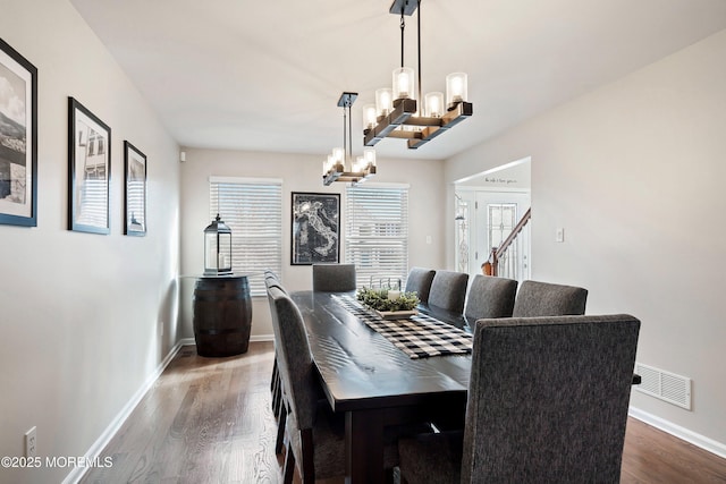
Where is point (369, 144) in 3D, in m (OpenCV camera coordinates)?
(0.03, -0.54, 2.37)

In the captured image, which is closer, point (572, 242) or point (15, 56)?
point (15, 56)

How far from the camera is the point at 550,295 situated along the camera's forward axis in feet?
6.85

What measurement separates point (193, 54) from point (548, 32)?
6.81ft

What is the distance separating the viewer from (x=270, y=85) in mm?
3084

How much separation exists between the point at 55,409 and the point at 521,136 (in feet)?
13.2

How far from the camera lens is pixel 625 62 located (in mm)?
2746

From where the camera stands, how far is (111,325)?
262cm

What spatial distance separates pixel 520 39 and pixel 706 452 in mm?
2570

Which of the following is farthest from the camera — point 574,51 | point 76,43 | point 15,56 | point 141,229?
point 141,229

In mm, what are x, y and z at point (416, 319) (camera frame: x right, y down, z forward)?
(307, 440, 2432)

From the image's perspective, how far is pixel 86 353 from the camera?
7.33ft

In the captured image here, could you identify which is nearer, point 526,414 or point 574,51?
point 526,414

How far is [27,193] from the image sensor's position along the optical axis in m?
1.65

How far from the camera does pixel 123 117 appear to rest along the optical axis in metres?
2.87

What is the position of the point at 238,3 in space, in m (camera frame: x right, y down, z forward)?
(-0.60, -1.16, 2.07)

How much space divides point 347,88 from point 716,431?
10.3 ft

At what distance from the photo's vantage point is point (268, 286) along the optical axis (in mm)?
2061

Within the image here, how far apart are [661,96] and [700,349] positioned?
158cm

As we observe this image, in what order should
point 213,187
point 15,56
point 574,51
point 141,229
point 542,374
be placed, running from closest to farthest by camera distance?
point 542,374 → point 15,56 → point 574,51 → point 141,229 → point 213,187

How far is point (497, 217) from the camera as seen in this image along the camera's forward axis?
6.64 metres

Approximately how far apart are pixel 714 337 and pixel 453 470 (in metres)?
2.09
